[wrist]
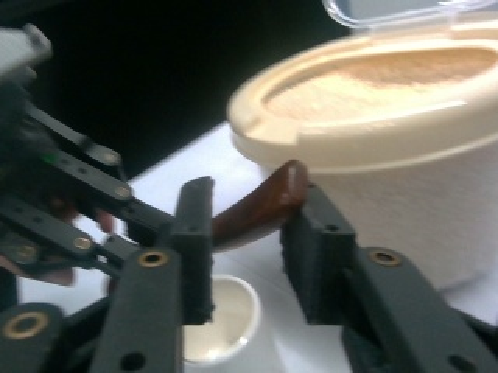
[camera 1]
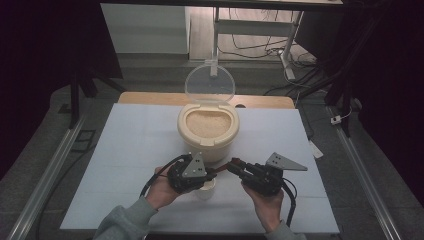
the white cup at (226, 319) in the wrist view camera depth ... 233 mm
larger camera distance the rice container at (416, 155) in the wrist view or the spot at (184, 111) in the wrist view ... the spot at (184, 111) in the wrist view
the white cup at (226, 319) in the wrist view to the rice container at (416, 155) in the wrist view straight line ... 157 mm
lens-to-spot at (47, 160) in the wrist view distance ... 158 mm
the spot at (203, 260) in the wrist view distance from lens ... 72 mm
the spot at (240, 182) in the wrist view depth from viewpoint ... 467 mm
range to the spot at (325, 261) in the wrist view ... 74 mm
